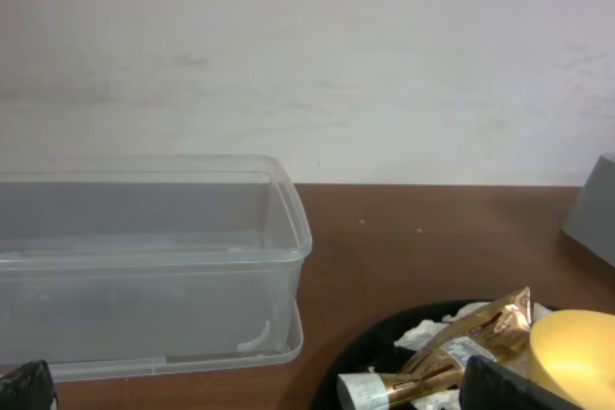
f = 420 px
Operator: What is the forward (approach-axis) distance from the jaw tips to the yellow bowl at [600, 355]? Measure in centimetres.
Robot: Approx. 17.1 centimetres
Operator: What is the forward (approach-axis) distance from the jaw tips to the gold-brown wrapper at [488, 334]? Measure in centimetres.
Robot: Approx. 16.7 centimetres
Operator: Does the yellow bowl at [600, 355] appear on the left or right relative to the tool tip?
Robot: Right
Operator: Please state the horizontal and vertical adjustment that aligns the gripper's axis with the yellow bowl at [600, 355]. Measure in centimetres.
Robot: 25.8 centimetres right; 14.9 centimetres down
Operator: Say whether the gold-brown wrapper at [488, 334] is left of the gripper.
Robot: No
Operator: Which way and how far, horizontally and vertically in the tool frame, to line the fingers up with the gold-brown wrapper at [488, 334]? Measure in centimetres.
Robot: 16.4 centimetres right; 12.5 centimetres down
